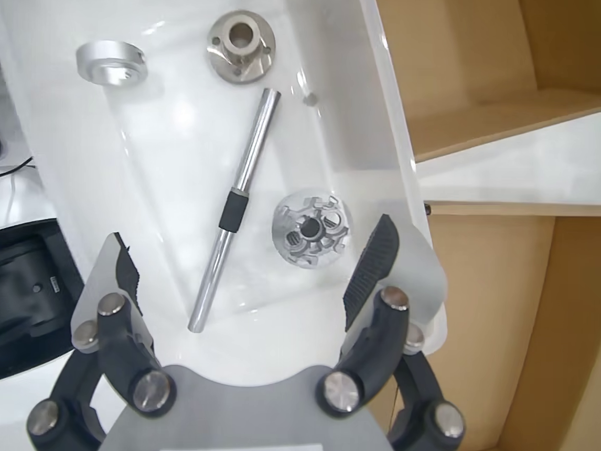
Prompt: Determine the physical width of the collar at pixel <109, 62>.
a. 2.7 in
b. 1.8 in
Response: b

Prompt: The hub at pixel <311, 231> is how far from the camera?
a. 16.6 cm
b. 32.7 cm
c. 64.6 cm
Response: a

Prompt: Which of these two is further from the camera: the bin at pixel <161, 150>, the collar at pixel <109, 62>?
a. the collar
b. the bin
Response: b

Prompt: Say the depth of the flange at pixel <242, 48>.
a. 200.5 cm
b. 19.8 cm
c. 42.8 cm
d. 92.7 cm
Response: b

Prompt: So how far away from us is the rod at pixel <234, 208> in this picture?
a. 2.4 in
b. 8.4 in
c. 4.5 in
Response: b

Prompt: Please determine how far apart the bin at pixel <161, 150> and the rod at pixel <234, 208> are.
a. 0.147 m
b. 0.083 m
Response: b

